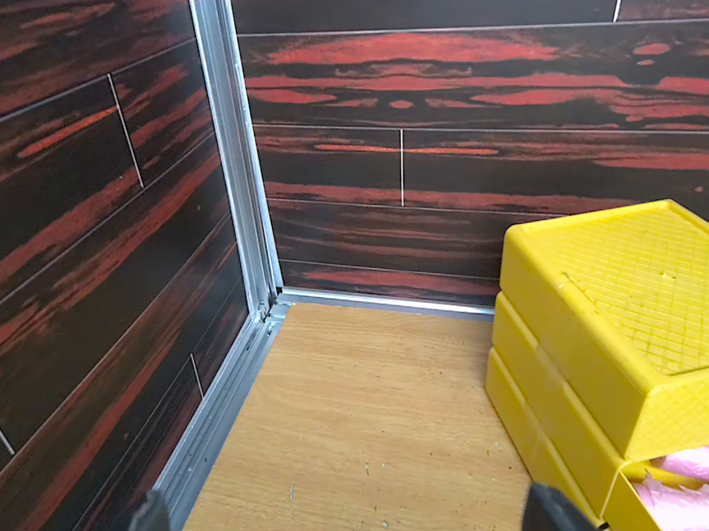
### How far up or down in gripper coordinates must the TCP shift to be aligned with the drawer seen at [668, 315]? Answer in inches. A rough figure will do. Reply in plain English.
Move the gripper 4 inches down.

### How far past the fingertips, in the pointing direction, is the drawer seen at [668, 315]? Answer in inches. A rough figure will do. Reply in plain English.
Approx. 9 inches.

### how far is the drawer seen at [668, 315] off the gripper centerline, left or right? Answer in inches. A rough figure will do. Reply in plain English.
Best guess: 10 inches to the right.

